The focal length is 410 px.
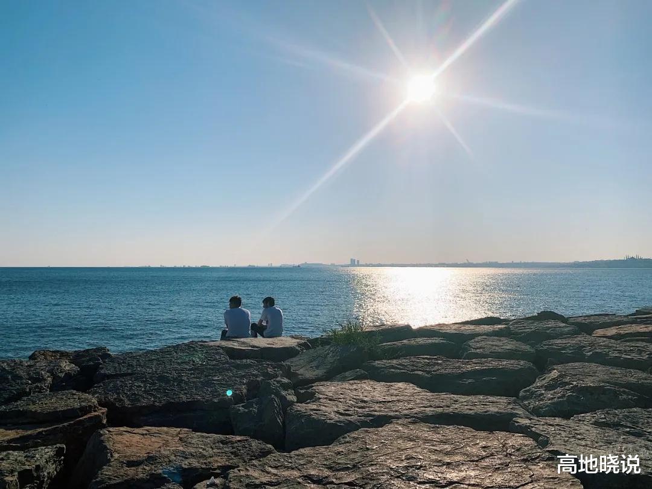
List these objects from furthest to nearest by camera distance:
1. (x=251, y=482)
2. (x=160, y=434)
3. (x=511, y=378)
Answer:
(x=511, y=378), (x=160, y=434), (x=251, y=482)

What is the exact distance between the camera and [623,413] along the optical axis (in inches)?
186

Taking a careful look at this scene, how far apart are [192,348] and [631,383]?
23.2 feet

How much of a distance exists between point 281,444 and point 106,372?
356 centimetres

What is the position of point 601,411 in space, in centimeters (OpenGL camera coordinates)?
(320, -194, -482)

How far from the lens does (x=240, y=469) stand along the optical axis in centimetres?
371

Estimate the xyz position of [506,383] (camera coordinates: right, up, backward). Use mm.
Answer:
(2675, -2058, -6137)

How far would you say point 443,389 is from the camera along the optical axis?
6.17 meters

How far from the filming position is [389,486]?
10.8ft

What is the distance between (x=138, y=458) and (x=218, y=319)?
106ft

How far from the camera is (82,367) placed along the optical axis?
7711 millimetres

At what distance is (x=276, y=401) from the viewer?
208 inches

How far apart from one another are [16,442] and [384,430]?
152 inches

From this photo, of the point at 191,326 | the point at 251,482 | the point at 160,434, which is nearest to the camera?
the point at 251,482

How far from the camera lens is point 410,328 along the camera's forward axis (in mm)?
10078

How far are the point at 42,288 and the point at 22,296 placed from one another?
18.9 m

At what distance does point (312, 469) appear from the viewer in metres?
3.68

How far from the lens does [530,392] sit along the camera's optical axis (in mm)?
5648

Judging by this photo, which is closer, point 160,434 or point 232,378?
point 160,434

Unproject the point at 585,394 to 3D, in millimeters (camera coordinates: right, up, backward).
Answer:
(3255, -1879, -5195)

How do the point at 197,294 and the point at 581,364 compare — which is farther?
the point at 197,294

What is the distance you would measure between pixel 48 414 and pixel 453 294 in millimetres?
76145

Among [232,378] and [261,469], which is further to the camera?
[232,378]
